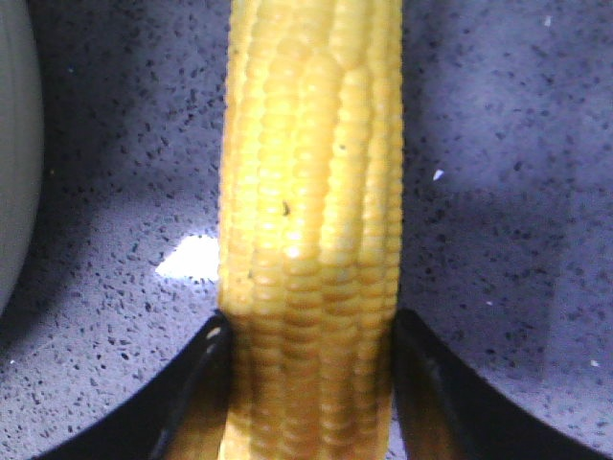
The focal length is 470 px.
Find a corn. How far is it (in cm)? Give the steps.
Pixel: (309, 225)
Edges: (221, 228), (401, 231)
Apparent span = √((401 - 221)² + (231 - 228)²) = 180 px
Real span ≈ 4.2 cm
Distance from the camera = focal length · real span / apparent span = 470 · 4.2 / 180 = 11.0 cm
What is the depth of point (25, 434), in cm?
17.8
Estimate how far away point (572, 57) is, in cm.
13.8
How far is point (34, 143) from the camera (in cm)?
13.5
